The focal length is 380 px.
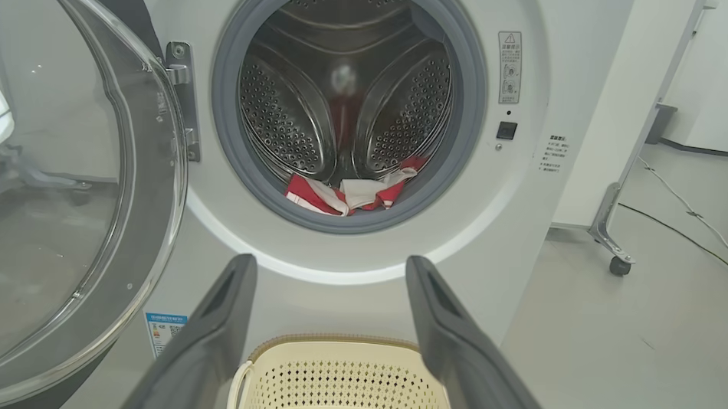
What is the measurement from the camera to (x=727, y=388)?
0.783m

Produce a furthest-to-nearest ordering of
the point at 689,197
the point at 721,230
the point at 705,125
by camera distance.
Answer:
the point at 705,125 → the point at 689,197 → the point at 721,230

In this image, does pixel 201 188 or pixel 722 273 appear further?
pixel 722 273

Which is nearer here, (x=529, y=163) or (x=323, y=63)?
(x=529, y=163)

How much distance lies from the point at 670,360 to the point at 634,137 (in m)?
0.630

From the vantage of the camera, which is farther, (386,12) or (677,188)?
(677,188)

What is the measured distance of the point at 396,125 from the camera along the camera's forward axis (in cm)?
83.3

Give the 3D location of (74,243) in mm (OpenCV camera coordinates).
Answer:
(-248, 33, 300)

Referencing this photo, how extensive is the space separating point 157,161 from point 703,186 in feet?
9.334

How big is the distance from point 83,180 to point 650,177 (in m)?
2.710

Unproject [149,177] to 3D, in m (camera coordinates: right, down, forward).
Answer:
(-0.211, -0.027, 0.358)

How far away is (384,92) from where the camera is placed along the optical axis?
784mm

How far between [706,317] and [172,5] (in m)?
1.399

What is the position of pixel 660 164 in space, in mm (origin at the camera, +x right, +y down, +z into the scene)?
(1956, -263, 2574)

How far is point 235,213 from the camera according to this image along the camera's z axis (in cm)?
51.3

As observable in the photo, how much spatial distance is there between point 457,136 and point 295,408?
0.481 m

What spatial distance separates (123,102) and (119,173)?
0.065 m

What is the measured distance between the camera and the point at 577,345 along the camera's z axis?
2.798 ft

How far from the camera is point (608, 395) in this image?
727 millimetres

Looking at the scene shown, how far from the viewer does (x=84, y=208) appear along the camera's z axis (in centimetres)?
30.8

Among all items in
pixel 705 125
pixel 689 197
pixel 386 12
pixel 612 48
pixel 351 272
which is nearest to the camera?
pixel 612 48

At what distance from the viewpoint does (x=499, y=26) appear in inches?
17.18

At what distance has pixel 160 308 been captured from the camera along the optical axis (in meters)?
0.549
